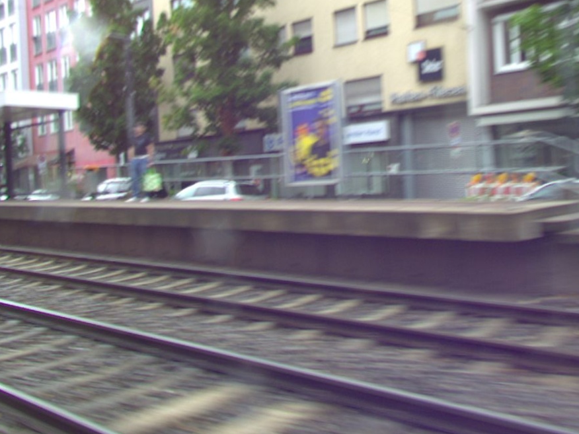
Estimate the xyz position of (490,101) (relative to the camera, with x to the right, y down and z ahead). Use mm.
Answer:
(6477, -3597, 20666)

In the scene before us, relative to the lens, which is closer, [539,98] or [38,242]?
[38,242]

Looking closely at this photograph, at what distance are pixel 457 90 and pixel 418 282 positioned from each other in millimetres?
13926

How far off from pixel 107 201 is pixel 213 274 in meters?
5.81

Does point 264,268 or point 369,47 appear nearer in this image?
point 264,268

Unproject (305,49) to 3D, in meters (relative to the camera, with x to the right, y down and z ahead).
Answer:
(0.66, -6.62, 26.50)

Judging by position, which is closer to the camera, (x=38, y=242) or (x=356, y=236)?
(x=356, y=236)

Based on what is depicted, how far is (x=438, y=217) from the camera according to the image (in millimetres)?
8148

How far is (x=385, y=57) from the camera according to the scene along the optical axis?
77.8 feet

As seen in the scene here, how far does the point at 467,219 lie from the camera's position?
7884mm

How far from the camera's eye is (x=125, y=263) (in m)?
11.8

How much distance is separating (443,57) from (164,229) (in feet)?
42.1

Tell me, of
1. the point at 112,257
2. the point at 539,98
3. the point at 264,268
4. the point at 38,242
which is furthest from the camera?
the point at 539,98

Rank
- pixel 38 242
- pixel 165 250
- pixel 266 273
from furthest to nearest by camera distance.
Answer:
pixel 38 242 > pixel 165 250 > pixel 266 273

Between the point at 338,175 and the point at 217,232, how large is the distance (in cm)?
246

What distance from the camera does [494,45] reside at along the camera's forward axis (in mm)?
20478

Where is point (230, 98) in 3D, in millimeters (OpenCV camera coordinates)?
(-2067, -4089, 23289)

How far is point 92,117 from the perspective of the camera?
2917 centimetres

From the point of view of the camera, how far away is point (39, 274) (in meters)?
11.0

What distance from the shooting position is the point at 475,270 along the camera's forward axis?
8.65 m

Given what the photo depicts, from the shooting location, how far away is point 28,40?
42.9 meters

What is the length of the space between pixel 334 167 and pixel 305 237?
6.32 ft

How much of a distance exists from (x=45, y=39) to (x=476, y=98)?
3054 centimetres
